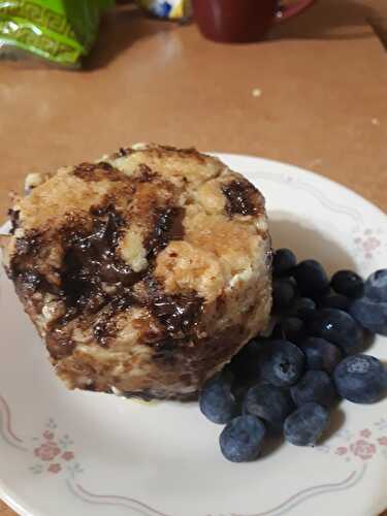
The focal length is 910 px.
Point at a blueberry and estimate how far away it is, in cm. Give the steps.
Location: (336, 329)
Opposite edges: (313, 317), (362, 343)
Span in the image = √((362 - 313)² + (343 - 317)²) = 55 px
True span ≈ 1.7 cm
Depth = focal length · true span / span in the image = 910 · 1.7 / 55 = 28.1 cm
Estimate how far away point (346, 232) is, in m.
0.310
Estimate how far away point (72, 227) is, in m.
0.265
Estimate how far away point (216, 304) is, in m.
0.254
